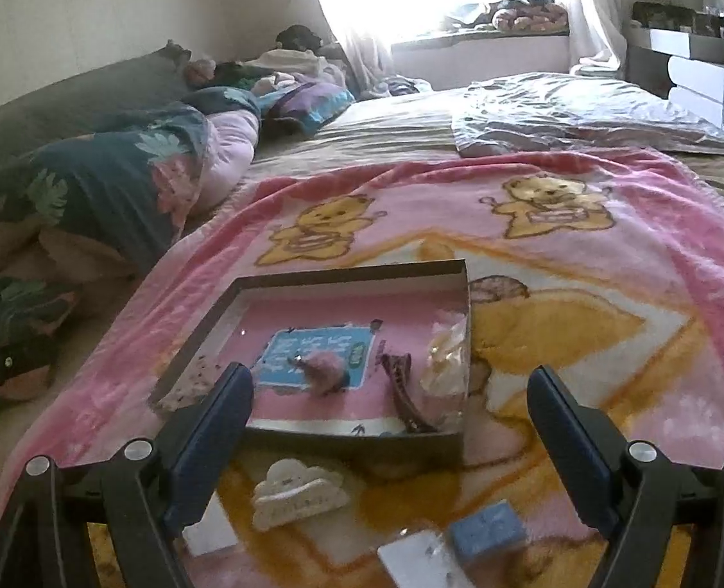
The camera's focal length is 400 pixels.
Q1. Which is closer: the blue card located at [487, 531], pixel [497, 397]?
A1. The blue card located at [487, 531]

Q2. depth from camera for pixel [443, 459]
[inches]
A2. 10.8 in

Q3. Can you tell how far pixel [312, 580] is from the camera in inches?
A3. 8.4 in

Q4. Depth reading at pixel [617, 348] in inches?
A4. 12.1 in

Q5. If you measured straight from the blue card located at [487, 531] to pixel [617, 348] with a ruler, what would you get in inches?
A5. 8.4 in

